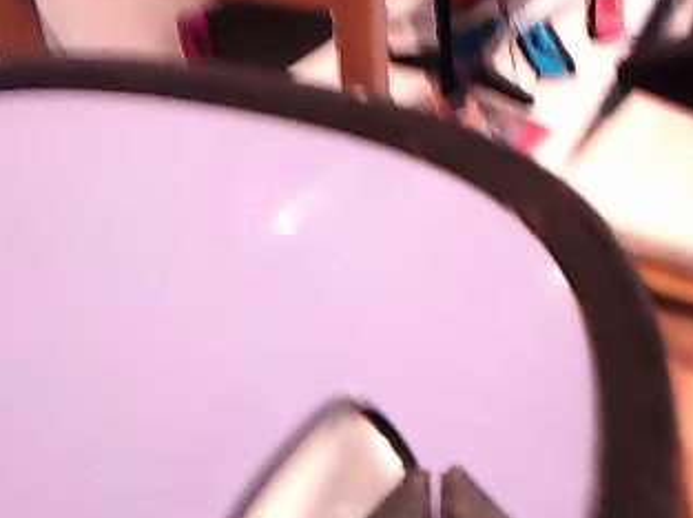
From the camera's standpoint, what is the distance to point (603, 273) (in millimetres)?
152

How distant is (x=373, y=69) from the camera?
596 millimetres

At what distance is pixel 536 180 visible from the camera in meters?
0.17

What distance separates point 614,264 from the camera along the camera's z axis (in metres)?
0.15

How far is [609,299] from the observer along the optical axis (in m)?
0.15

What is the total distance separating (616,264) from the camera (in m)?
0.15

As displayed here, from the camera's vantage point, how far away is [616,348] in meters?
0.14

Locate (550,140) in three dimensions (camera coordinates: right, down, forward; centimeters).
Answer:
(16.4, -9.5, 79.9)

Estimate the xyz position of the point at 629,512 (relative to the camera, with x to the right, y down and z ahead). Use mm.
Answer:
(36, 32, 126)

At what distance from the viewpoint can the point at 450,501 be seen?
0.12 meters

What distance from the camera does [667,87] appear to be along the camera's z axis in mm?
311

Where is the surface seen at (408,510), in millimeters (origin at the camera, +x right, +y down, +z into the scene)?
(7, 29, 115)
